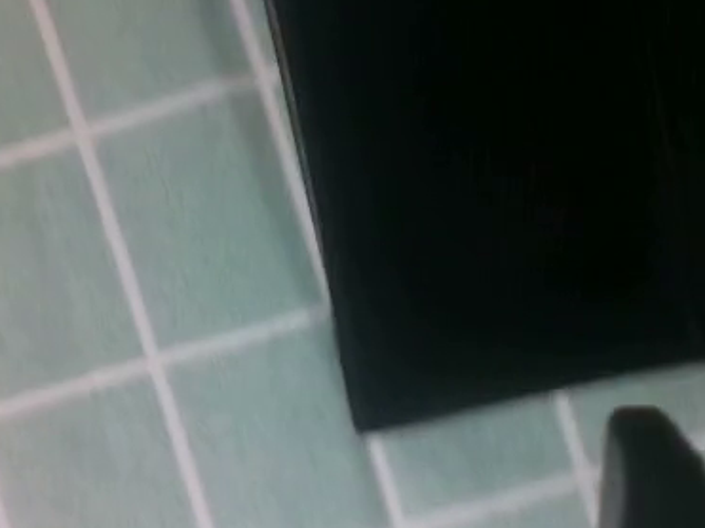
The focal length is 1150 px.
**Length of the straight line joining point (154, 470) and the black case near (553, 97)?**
11.3 cm

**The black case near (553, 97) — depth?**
21.7 cm

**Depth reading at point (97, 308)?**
24.4 cm

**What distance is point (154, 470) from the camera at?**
24.4 cm

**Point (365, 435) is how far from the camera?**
24.3 cm

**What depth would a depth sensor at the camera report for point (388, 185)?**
21.9 cm

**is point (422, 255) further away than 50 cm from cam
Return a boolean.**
False

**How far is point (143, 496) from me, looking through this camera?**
24.5 cm

